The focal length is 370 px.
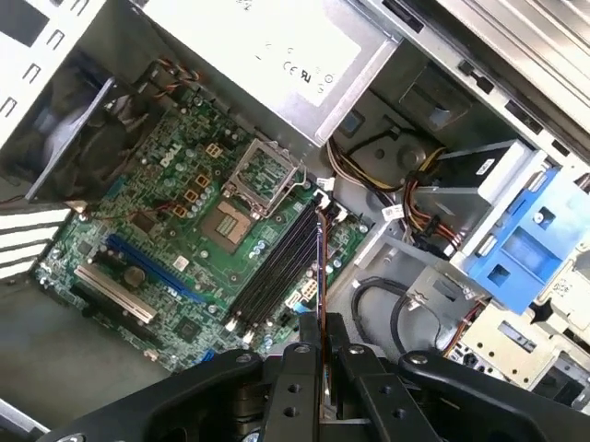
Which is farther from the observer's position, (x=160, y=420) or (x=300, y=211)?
(x=300, y=211)

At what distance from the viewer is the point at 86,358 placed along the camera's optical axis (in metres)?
0.321

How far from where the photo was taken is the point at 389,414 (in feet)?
0.260

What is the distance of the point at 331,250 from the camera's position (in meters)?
0.359

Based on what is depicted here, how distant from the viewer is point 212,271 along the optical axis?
1.194 ft

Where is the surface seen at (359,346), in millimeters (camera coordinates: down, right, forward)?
(41, 22, 124)

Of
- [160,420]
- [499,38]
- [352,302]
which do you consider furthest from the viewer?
[352,302]

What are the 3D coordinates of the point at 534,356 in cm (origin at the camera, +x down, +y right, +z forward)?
(8.5, 15.4, 23.2)

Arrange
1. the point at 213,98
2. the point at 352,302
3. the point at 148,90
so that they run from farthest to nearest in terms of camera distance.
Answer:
the point at 352,302 → the point at 213,98 → the point at 148,90

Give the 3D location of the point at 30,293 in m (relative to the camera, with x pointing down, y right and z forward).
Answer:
(0.065, -0.254, 0.346)

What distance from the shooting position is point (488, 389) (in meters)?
0.091

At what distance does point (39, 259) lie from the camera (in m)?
0.356

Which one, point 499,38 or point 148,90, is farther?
point 148,90

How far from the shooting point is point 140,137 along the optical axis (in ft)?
0.967

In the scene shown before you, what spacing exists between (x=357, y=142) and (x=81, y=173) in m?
0.244

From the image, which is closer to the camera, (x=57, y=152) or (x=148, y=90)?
(x=57, y=152)

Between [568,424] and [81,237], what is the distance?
38.8cm

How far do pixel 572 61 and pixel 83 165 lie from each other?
0.999 ft

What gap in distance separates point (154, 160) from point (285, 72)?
19.3cm

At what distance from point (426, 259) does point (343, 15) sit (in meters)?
0.170

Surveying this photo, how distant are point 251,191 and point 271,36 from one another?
163 mm

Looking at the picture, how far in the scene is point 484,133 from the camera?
249mm

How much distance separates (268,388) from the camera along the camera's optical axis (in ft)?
0.353
